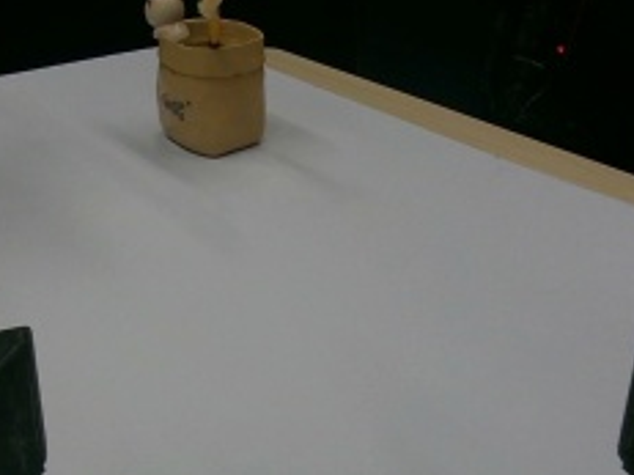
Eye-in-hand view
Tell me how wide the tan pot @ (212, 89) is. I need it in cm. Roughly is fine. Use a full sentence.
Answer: The tan pot @ (212, 89) is approximately 7 cm in width.
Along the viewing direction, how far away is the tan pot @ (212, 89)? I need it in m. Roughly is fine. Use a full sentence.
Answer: From the lens, the tan pot @ (212, 89) is about 0.40 m away.
